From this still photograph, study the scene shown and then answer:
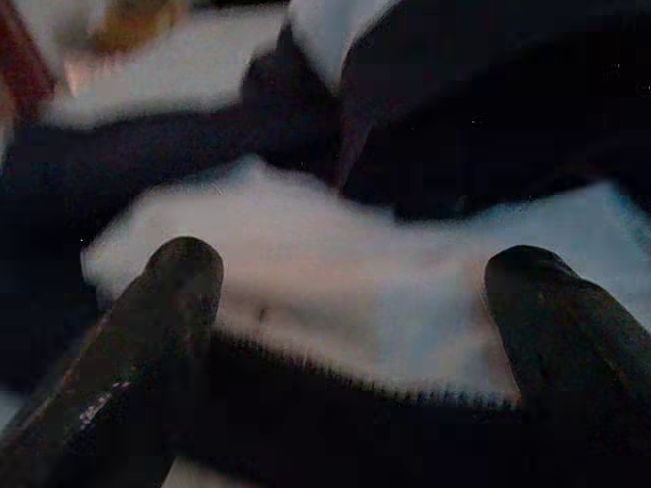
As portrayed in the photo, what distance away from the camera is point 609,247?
115 mm

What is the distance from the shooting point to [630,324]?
6.5 centimetres

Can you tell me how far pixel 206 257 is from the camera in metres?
0.091

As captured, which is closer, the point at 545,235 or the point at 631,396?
the point at 631,396

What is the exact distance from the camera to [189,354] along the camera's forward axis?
0.075 meters

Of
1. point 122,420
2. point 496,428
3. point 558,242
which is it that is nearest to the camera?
point 122,420

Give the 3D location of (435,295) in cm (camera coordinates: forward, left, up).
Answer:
(10.0, -2.7, -1.2)

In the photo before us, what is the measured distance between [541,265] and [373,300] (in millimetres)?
38

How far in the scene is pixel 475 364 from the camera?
0.304 ft

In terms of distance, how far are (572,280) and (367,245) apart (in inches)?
2.23

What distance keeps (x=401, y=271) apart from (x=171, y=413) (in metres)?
0.063

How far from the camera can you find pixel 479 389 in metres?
0.090

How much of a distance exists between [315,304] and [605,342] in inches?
2.42

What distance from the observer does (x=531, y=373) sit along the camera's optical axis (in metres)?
0.079

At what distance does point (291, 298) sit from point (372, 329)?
2.2cm

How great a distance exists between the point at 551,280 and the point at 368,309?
4.1 cm

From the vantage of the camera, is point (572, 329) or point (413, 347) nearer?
point (572, 329)

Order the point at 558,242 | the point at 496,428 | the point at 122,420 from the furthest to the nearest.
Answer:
the point at 558,242
the point at 496,428
the point at 122,420

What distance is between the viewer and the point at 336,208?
0.138 meters

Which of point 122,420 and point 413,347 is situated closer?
point 122,420

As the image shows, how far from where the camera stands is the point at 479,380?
9.1 cm

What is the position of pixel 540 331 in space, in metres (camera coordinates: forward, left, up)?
(0.077, -0.040, -0.016)

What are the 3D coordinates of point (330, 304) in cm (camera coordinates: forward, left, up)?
(10.4, -0.1, -1.5)
